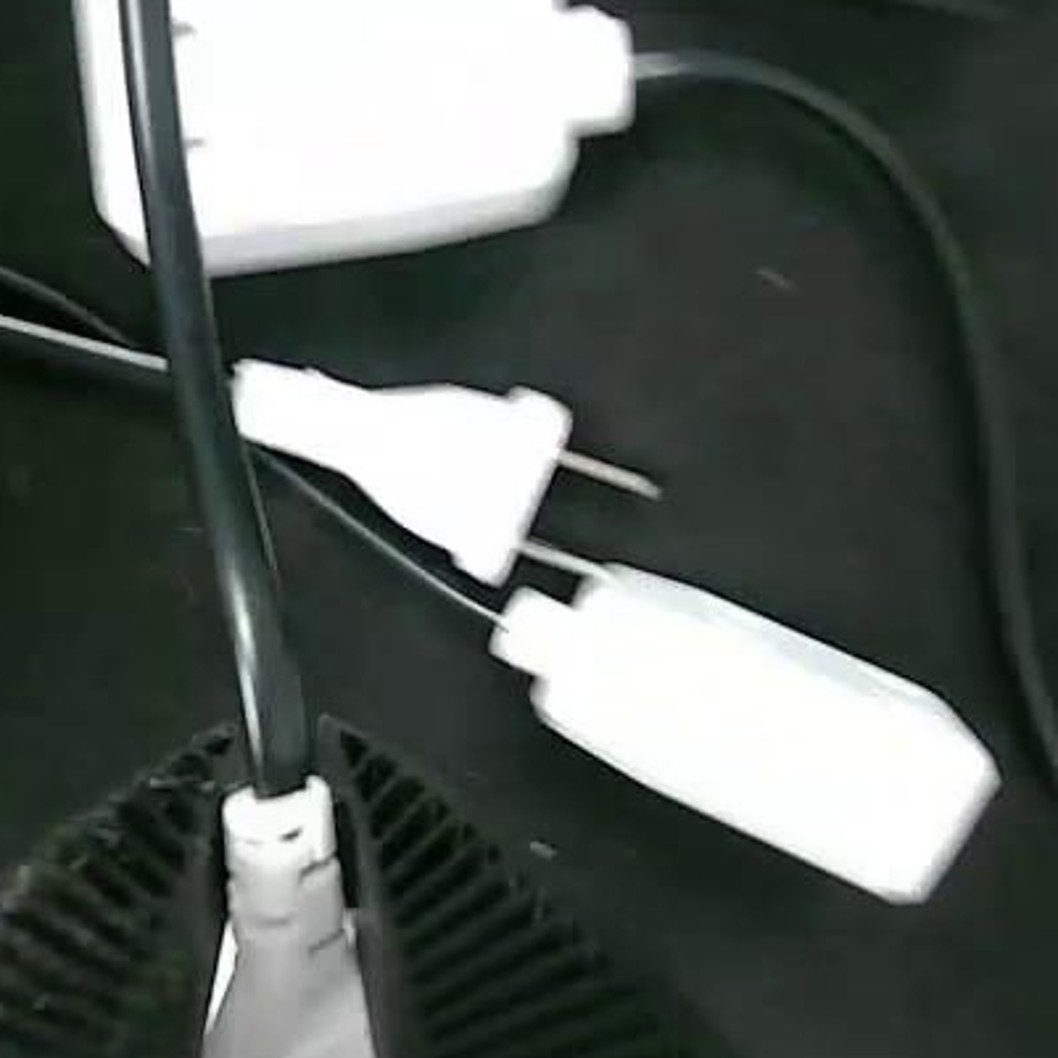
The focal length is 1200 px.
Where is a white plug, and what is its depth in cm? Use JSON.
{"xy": [737, 716], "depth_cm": 13.8}
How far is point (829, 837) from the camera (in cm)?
13.7
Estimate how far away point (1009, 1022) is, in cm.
18.5
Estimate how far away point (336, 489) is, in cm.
15.8
